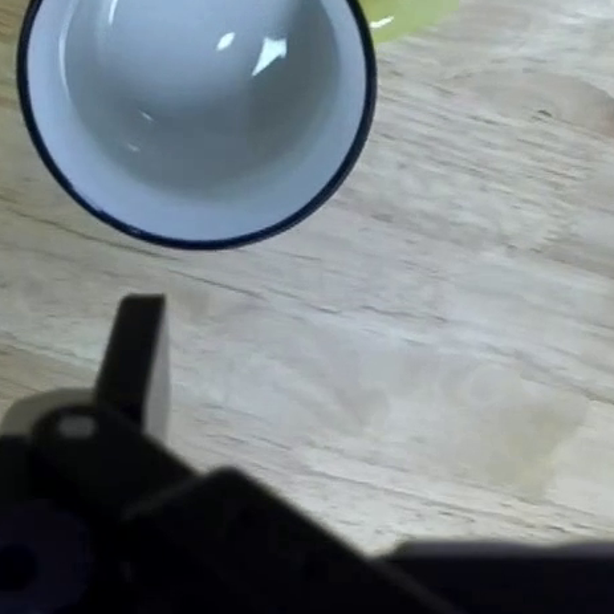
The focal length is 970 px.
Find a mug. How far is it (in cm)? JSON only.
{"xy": [202, 31], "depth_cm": 33.7}
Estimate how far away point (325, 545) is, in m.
0.088
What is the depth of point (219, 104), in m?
0.343
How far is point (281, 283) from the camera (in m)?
0.375
